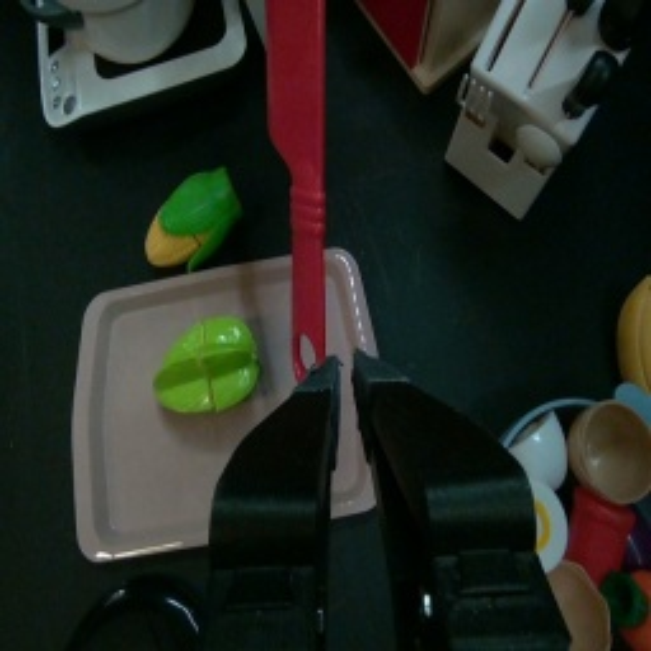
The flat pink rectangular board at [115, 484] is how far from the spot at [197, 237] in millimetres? 131
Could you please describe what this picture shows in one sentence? A black two-fingered gripper is held over a dark surface with a pale pinkish tray holding a green toy vegetable, a red toy knife lying partly across the tray, a toy corn cob beside it, and other toy kitchen items around the edges.
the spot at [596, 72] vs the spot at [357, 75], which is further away spot at [357, 75]
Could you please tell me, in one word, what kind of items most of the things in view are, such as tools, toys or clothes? Toys
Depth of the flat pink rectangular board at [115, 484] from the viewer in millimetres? 254
